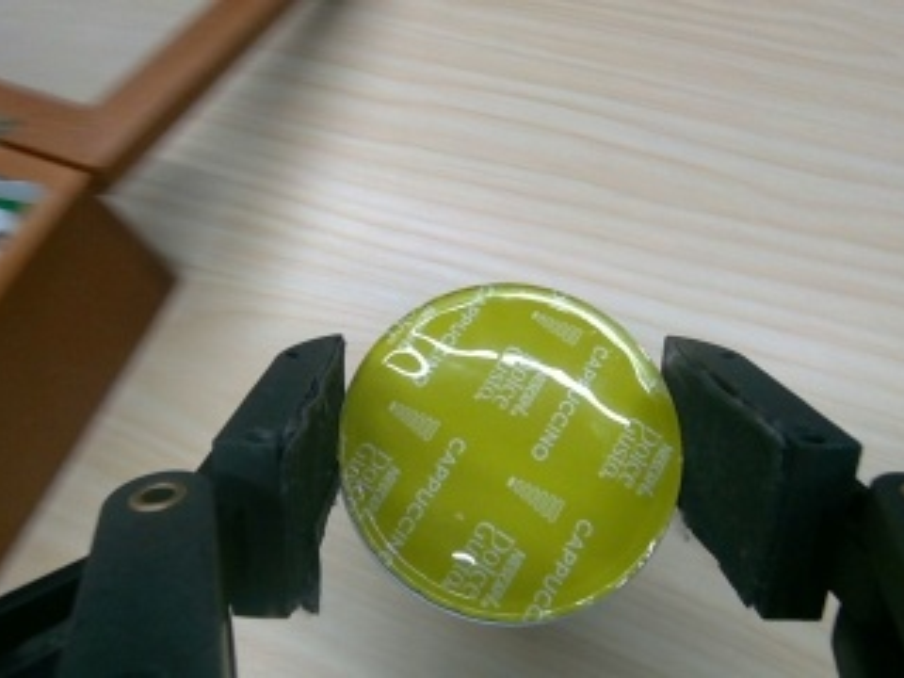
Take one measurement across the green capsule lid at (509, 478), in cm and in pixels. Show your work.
True span ≈ 4.6 cm
Endpoints: (509, 286), (509, 622)
Apparent span = 622 - 286 = 336 px
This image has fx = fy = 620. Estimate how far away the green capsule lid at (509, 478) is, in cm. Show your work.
Depth = focal length × true span / apparent span = 620 × 4.6 / 336 = 8.5 cm
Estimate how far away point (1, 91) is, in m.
0.162
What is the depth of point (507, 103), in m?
0.210
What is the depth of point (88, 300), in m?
0.157
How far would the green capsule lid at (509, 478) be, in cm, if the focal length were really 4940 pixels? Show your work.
Depth = focal length × true span / apparent span = 4940 × 4.6 / 336 = 67.6 cm
